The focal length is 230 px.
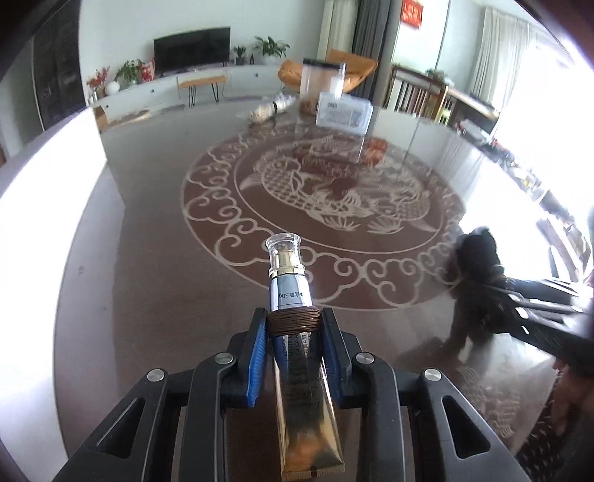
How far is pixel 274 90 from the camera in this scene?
7.093ft

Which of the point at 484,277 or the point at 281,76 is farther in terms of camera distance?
the point at 281,76

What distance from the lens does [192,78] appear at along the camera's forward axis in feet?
5.77

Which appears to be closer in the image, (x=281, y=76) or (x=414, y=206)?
(x=414, y=206)

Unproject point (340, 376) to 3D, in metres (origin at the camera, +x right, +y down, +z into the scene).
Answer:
(0.017, 0.042, 0.071)

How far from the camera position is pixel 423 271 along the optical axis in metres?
0.17

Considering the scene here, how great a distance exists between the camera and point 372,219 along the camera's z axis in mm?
200

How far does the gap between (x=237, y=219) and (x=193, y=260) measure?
51 millimetres

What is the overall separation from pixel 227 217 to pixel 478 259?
227mm

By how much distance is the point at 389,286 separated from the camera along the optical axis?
6.15 inches

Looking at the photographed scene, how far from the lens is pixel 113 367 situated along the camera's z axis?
0.10m

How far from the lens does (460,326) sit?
139 millimetres

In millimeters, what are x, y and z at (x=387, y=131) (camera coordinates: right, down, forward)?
(193, -255, 383)

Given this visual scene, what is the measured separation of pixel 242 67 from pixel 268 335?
2.81 meters

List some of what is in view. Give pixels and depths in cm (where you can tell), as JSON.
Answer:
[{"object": "clear plastic box", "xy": [343, 113]}, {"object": "black fuzzy pouch", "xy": [479, 274], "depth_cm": 15.3}, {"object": "taller clear jar", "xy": [322, 83]}, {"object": "glossy counter", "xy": [149, 260], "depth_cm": 15.0}, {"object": "brown cord", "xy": [294, 322]}]

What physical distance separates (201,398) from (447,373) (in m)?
0.15

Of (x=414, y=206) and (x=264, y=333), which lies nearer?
(x=264, y=333)

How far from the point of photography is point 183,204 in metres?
0.19
